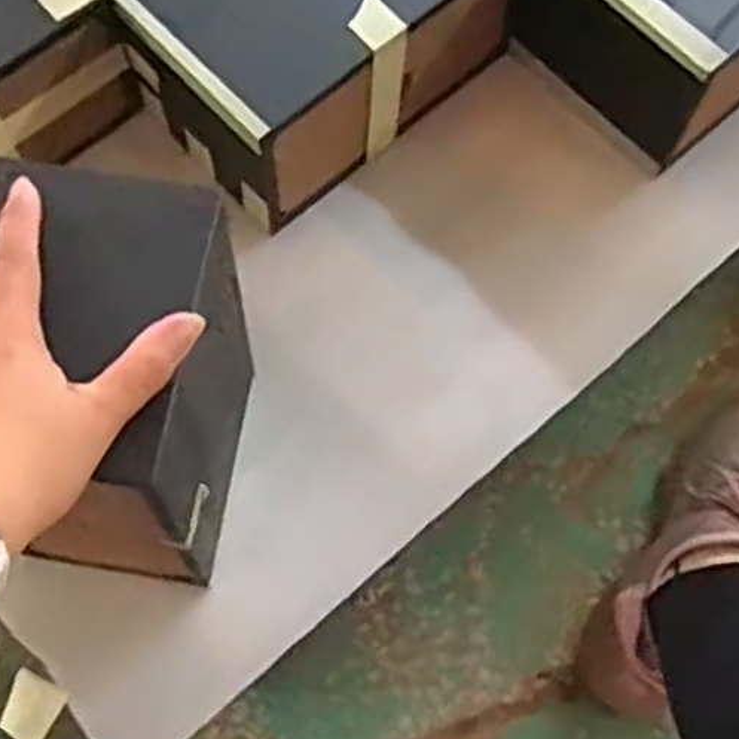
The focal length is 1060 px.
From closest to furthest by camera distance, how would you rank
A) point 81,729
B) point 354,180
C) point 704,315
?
1. point 81,729
2. point 354,180
3. point 704,315

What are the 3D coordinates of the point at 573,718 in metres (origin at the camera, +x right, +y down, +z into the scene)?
(0.139, 0.240, 0.724)

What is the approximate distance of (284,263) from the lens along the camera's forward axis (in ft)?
2.24

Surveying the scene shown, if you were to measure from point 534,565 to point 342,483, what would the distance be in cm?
19.7

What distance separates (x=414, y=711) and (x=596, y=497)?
20.4 cm

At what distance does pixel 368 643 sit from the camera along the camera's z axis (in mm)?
730

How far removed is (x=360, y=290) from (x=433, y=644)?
25.1 centimetres

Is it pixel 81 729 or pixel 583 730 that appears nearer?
pixel 81 729

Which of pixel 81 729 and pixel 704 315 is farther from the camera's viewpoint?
pixel 704 315

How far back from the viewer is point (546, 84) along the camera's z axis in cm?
73.8

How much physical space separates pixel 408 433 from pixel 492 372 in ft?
0.23

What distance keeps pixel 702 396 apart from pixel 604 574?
6.27 inches

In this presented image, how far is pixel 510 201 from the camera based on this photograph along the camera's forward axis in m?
0.72

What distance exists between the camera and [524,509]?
0.77m

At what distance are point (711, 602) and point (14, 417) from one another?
16.58 inches

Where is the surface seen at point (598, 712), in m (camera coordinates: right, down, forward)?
(0.156, 0.235, 0.723)

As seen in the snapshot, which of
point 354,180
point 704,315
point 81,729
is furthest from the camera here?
point 704,315

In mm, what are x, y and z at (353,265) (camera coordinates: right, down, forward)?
(-11, -67, 694)

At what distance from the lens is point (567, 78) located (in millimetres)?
726

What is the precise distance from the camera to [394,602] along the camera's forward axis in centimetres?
73.9

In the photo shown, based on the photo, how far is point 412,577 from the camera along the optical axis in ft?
2.45

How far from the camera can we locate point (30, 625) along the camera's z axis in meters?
0.58
